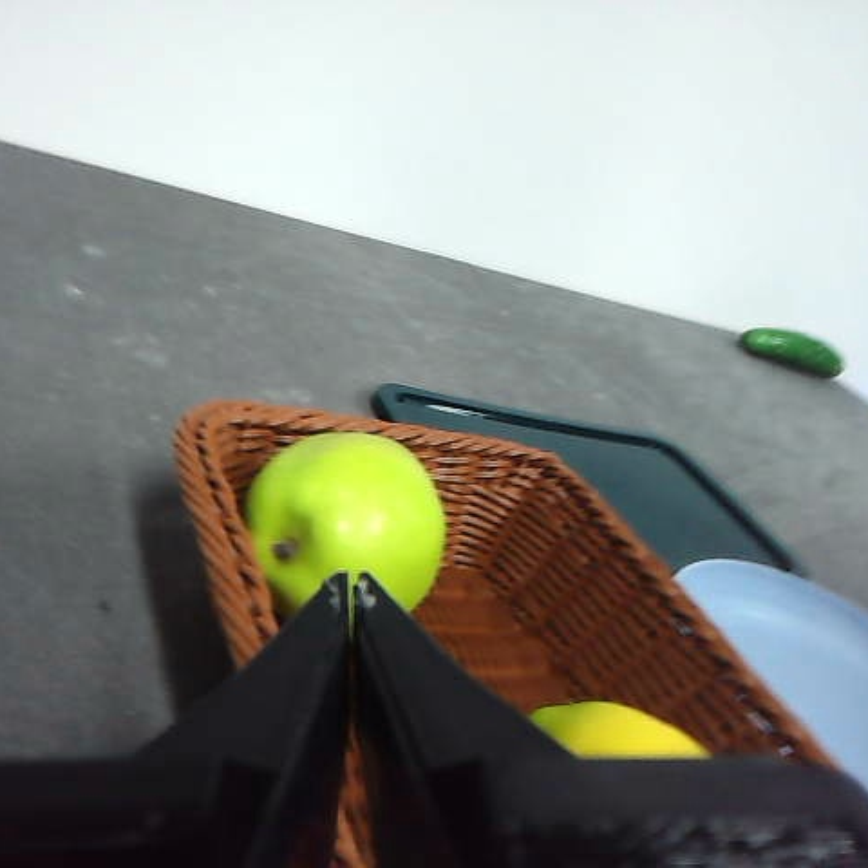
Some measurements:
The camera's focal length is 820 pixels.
Query: To close the gap between the green apple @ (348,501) and the lemon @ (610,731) by moving only the lemon, which way should the arm slide it in the image, left or right? Return JSON.
Result: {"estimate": "left"}
Query: Is this statement true or false: the lemon is not to the right of the green apple? Return JSON.
Result: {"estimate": "false"}
Query: Sliding a ruler held flat across the picture from its bottom edge upward, which of the lemon or the green apple does the ruler reach first? Return JSON.
Result: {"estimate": "the lemon"}
